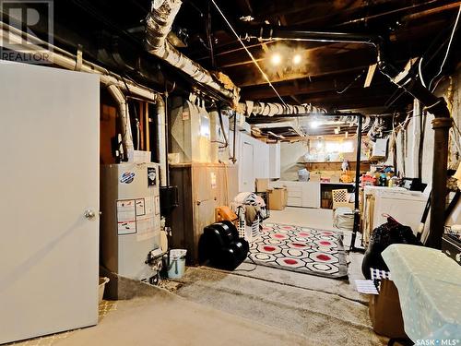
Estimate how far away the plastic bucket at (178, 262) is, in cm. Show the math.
Edges: (178, 249), (175, 280)
Real size ≈ 36.3 cm
Size in pixels = √((178 - 175)² + (280 - 249)²) = 31 px
Focal length ≈ 220 px
Depth = focal length · real size / size in pixels = 220 · 36.3 / 31 = 257.6 cm
